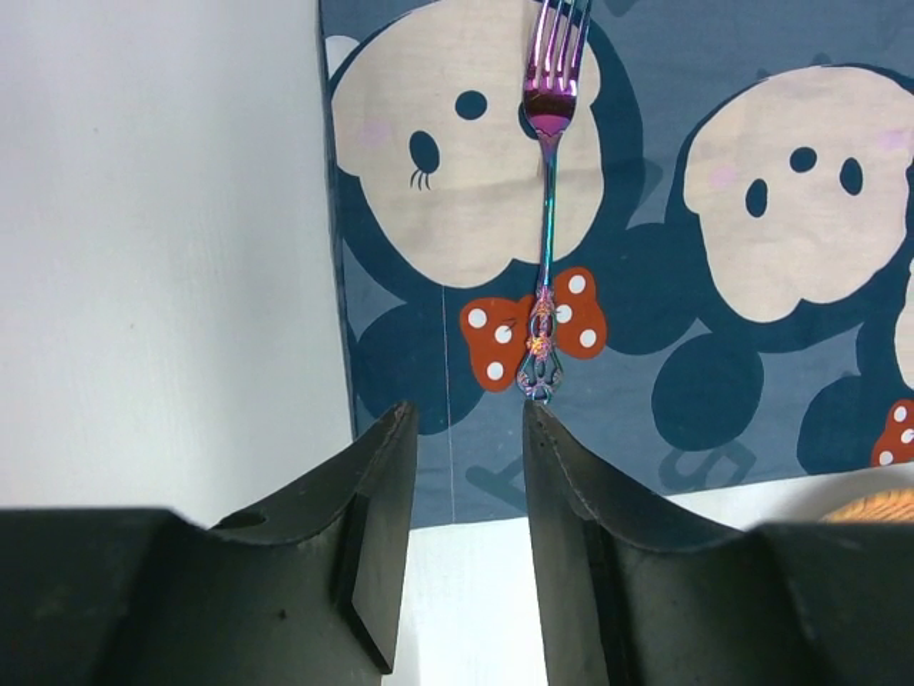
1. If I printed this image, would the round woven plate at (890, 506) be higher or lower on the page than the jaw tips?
Lower
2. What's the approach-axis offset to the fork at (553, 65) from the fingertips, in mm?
~187 millimeters
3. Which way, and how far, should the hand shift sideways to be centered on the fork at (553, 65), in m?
0.039 meters right
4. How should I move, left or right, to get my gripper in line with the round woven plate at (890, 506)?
Right
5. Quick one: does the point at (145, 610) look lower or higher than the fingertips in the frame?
Lower
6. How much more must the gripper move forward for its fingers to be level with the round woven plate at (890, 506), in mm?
~66 millimeters
